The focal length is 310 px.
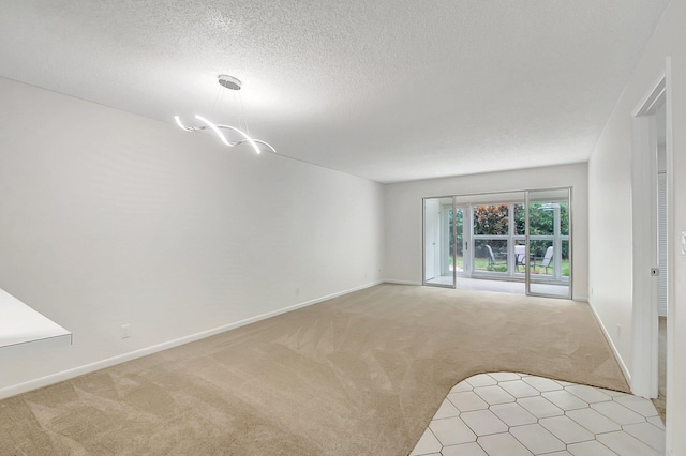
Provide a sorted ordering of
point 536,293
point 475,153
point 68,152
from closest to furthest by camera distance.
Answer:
point 68,152 < point 475,153 < point 536,293

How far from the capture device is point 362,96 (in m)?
2.88

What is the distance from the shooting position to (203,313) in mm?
3861

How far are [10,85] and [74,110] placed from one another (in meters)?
0.42

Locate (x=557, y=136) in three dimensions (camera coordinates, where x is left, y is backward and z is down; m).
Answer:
(-2.77, -4.05, -1.18)

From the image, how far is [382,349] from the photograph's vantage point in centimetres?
341

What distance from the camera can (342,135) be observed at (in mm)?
4031

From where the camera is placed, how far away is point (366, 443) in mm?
1871

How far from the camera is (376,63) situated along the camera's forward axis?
7.57 feet

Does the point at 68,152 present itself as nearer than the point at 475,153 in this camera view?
Yes

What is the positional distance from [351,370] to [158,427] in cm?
152

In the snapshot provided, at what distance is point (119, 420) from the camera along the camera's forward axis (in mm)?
2143

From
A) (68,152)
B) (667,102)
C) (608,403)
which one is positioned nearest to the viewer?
(667,102)

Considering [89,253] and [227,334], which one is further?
[227,334]

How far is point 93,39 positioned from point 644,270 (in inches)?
161

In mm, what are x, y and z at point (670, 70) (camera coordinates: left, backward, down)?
(-1709, -1641, -825)

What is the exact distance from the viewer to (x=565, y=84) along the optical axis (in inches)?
104

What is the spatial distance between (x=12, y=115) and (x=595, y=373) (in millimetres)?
5387

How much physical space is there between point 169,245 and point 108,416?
5.88 ft

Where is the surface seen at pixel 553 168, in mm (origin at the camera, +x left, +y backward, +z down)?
(-3978, -5938, -1124)

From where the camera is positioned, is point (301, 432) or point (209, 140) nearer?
point (301, 432)

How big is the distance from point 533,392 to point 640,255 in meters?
1.29

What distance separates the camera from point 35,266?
265 centimetres
